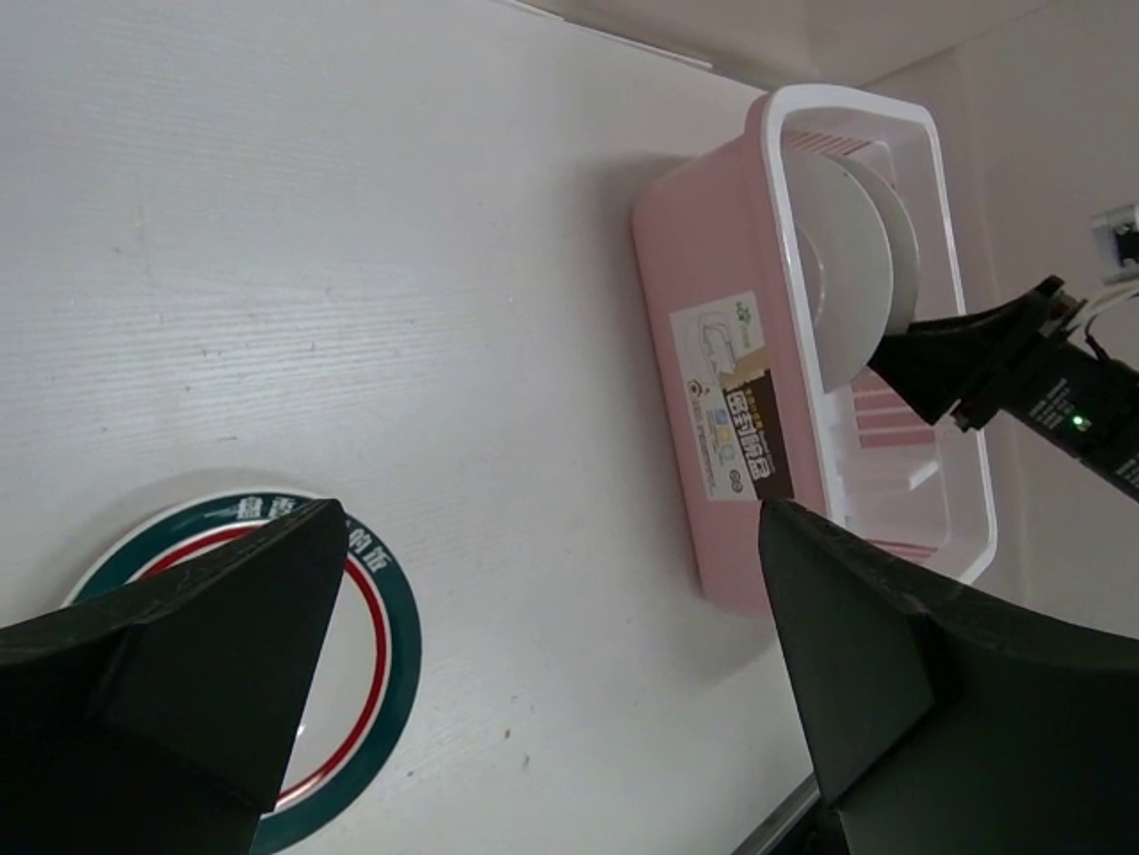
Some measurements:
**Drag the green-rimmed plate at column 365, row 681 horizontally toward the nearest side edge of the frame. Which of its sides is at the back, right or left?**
Right

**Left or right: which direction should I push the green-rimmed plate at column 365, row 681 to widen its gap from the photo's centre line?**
Left

